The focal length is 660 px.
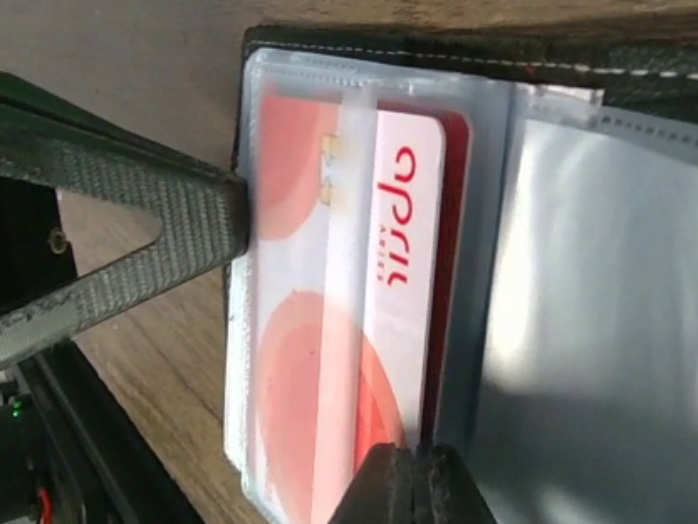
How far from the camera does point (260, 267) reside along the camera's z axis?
13.2 cm

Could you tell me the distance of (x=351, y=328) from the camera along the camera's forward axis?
0.106m

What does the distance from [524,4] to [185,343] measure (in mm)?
154

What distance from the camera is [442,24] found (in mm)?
101

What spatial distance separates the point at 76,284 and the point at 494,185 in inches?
3.39

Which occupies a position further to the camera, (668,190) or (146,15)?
(146,15)

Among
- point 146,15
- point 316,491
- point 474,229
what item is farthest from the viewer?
point 146,15

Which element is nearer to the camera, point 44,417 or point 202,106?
point 202,106

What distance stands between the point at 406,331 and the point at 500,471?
24mm

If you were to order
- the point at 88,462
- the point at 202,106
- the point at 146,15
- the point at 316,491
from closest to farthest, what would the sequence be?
1. the point at 316,491
2. the point at 202,106
3. the point at 146,15
4. the point at 88,462

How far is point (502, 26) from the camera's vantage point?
0.092 metres

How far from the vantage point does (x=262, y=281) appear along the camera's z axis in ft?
0.433

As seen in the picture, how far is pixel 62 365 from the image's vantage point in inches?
14.18

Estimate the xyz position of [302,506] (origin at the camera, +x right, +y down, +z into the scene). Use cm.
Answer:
(-0.8, 4.6, 12.5)

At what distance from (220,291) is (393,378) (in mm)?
94

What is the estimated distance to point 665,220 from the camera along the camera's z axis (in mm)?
69

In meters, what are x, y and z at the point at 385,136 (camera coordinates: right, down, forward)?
(0.005, -0.018, 0.095)

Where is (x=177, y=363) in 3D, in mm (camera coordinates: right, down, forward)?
(-55, 33, 217)

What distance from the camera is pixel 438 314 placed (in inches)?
3.64

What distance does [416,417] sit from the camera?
9.6 cm

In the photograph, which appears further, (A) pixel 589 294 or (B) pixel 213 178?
(B) pixel 213 178

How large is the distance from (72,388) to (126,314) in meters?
0.114

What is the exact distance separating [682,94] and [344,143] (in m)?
0.052
